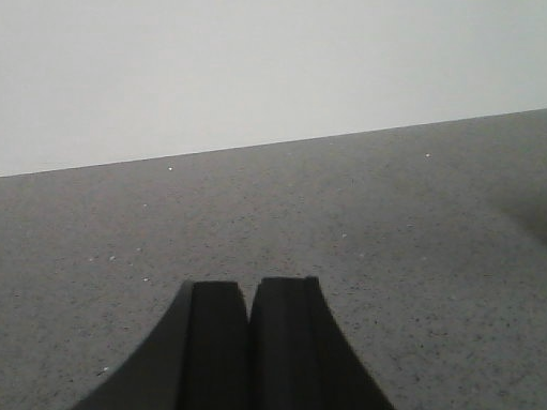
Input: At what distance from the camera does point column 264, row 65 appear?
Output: Depth: 25.4in.
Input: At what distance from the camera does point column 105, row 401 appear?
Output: Depth: 2.9in.
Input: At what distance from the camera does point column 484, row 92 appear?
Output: Depth: 26.9in.
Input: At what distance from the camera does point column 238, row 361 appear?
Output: Depth: 3.4in.
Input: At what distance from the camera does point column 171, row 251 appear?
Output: Depth: 16.8in.
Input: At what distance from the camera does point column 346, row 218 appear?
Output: Depth: 17.8in.
